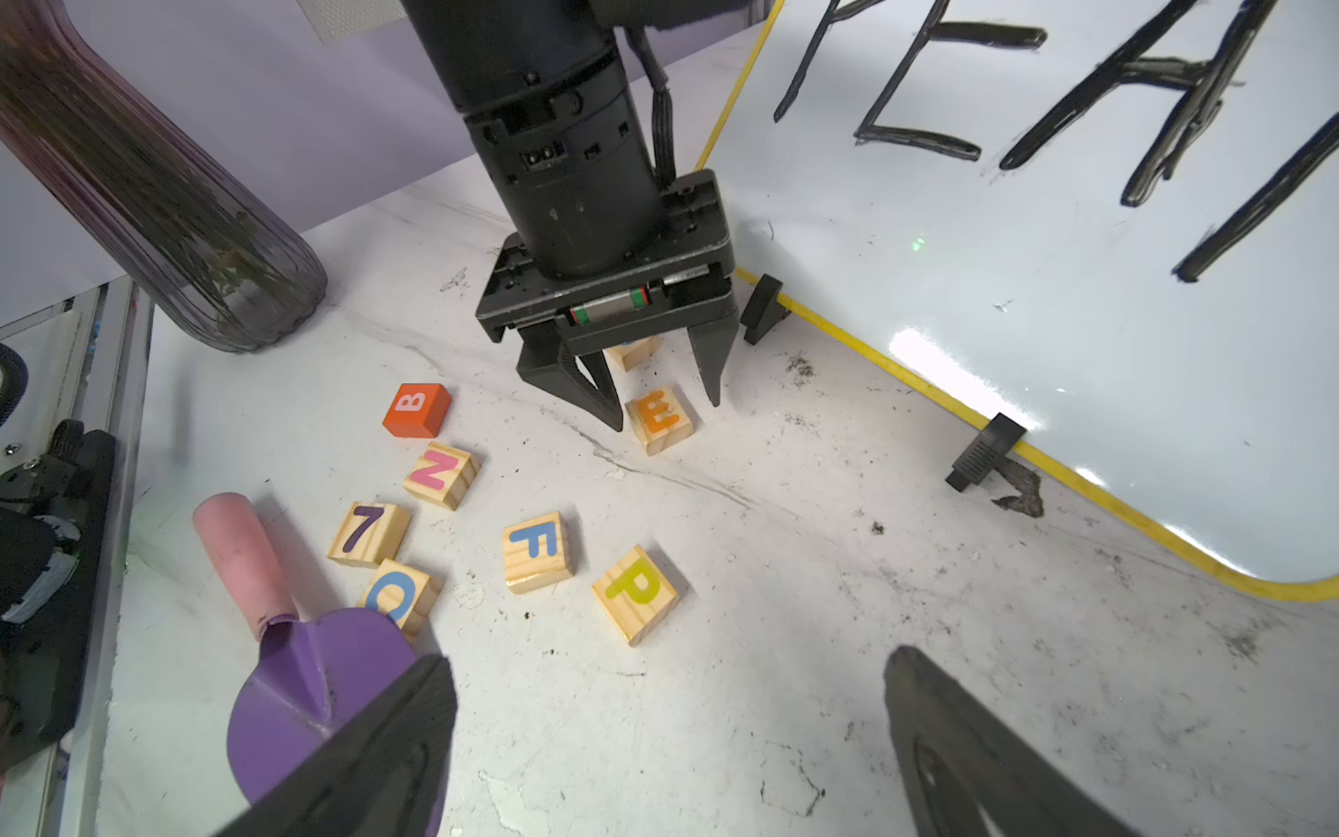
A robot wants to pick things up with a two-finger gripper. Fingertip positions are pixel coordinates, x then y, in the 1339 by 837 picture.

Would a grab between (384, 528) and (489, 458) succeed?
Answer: No

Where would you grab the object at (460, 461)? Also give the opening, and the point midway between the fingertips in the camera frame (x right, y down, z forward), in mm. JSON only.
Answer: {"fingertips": [[407, 454], [497, 499]], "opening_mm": 73, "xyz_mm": [-125, 37, 277]}

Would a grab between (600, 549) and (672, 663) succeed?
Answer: Yes

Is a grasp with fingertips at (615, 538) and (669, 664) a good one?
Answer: Yes

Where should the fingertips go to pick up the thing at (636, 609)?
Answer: [[595, 638], [677, 559]]

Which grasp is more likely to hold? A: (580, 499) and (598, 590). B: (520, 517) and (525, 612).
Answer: B

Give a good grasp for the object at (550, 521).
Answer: [[492, 571], [591, 540]]

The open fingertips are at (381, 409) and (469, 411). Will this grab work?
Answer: Yes

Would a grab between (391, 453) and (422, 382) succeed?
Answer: Yes

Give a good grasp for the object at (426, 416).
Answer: [[372, 413], [474, 418]]

